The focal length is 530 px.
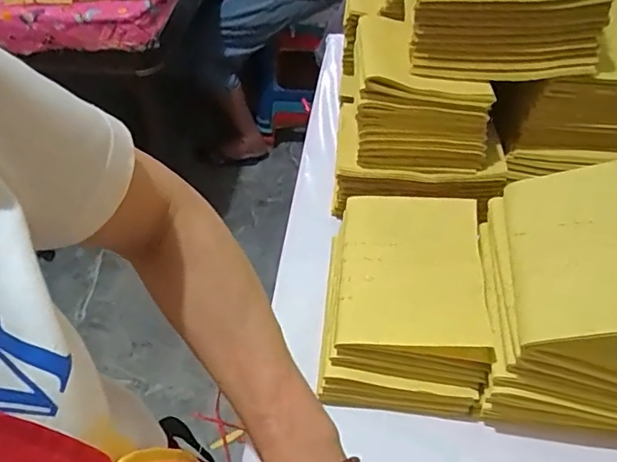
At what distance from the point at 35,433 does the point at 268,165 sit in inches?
83.04

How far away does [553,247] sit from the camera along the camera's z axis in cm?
39.9

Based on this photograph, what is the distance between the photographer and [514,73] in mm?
485

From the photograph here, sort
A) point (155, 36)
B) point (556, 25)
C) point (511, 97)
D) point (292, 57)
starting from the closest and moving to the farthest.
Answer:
point (556, 25) → point (511, 97) → point (155, 36) → point (292, 57)

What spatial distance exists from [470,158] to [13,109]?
400mm

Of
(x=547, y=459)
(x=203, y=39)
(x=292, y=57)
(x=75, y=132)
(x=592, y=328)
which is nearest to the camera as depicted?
(x=75, y=132)

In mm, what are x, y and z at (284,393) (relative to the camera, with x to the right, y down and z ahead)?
(-15, 102, 332)

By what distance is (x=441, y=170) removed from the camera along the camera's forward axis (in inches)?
20.25

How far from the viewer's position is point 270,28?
1.694 m

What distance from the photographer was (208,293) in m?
0.338

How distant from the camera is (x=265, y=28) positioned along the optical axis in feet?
5.531

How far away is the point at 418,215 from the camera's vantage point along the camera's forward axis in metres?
0.483

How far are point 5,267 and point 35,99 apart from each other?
0.088m

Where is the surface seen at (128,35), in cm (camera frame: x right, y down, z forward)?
(-39.9, -43.3, 116.0)

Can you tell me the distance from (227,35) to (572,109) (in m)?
1.416

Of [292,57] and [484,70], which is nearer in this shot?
[484,70]

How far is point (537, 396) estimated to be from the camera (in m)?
0.387

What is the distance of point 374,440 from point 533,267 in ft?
0.596

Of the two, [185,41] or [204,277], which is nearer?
[204,277]

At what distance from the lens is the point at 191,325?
1.112 ft

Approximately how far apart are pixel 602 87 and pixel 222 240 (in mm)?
371

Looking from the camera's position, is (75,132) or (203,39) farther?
(203,39)

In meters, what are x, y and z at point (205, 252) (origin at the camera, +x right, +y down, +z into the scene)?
(-0.068, 0.014, 0.346)
